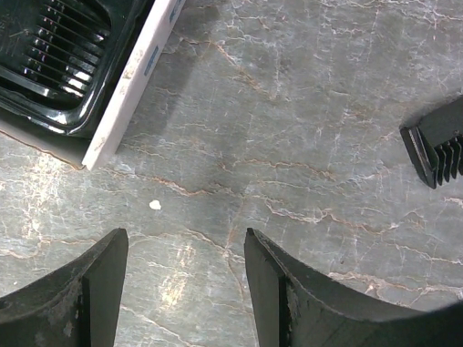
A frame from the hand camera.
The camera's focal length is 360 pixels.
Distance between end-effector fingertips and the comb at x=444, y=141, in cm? 17.5 cm
